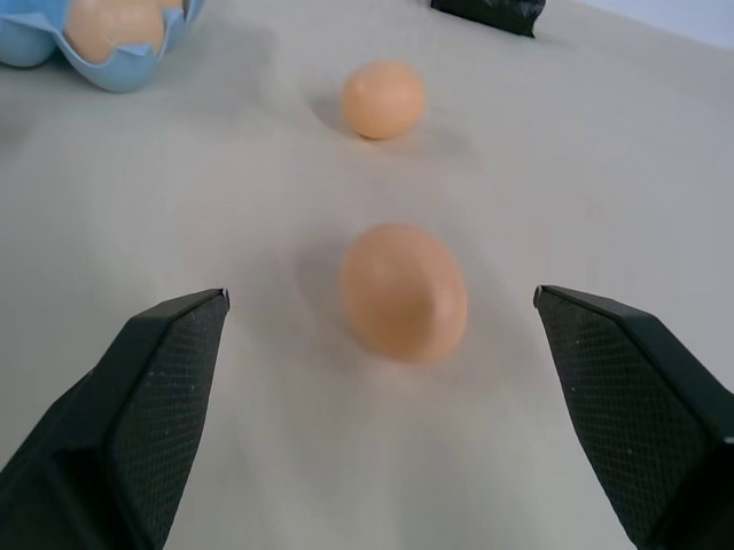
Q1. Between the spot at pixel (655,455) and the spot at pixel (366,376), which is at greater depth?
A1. spot at pixel (366,376)

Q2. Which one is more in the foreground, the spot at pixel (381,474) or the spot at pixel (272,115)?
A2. spot at pixel (381,474)

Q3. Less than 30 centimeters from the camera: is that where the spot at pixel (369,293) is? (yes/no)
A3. Yes

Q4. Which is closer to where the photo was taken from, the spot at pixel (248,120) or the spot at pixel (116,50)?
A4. spot at pixel (116,50)

